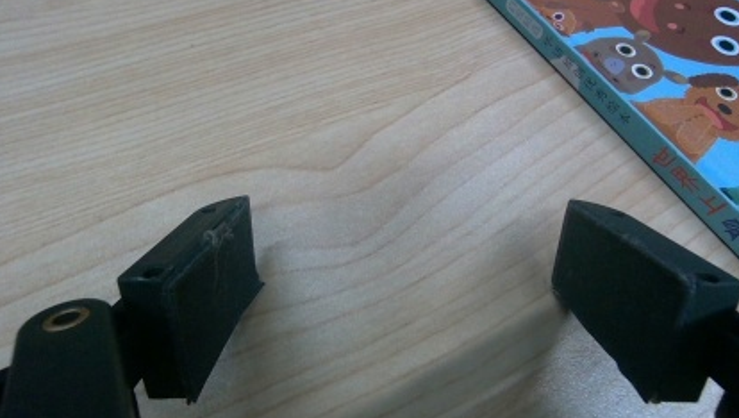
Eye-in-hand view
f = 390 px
| range to the spot at [581, 156] | 118 mm. |
| distance between the spot at [388, 186] and the spot at [111, 238] | 79 mm. |
| viewer distance to the spot at [238, 133] | 123 mm. |
| front-most of the spot at [195, 384], the spot at [363, 204] | The spot at [195, 384]. |
| camera-to-spot at [36, 59] distance | 137 mm. |
| the spot at [363, 204] / the spot at [238, 133] distance | 47 mm. |
| camera-to-spot at [111, 238] distance | 106 mm. |
